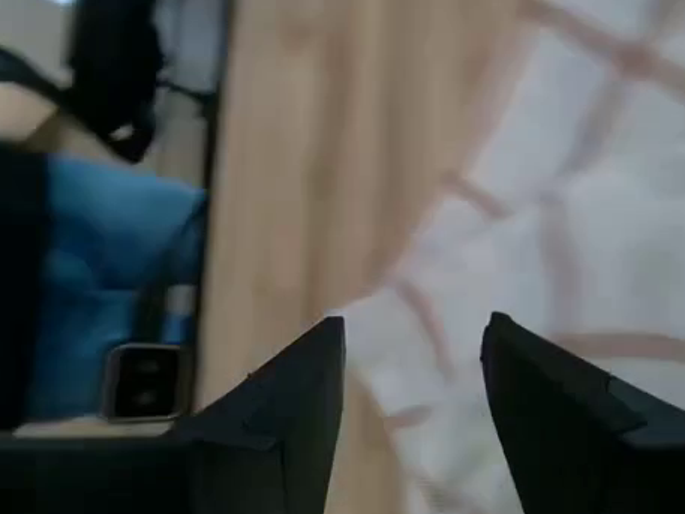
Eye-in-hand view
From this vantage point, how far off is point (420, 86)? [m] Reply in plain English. In camera coordinates, point (420, 86) has a depth of 0.22 metres.
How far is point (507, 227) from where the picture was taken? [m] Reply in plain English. The image puts point (507, 227) at a depth of 0.18 metres.
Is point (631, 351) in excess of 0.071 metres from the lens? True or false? True
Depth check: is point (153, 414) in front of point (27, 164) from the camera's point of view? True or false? True
